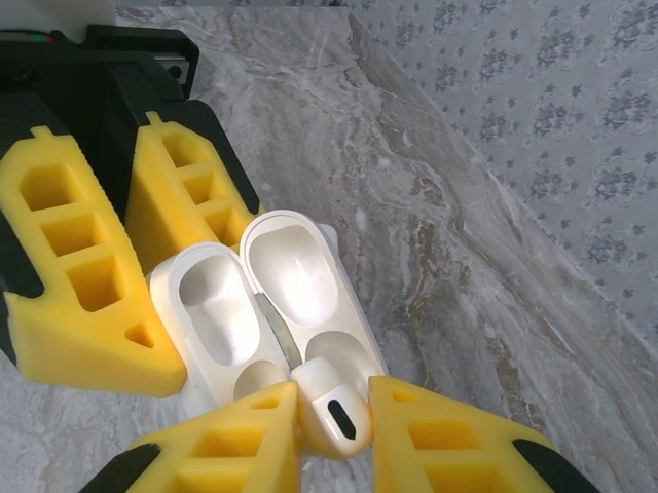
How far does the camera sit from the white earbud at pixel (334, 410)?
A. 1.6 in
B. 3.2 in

B.

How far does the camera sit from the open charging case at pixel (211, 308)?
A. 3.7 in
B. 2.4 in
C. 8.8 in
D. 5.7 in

A.

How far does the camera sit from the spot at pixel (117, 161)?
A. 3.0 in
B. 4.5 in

B.

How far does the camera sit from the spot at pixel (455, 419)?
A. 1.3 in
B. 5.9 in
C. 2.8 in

C.

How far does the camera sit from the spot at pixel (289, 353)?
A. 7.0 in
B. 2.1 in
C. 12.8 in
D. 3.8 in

D.

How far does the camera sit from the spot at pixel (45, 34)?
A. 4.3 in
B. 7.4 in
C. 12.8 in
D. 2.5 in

A.

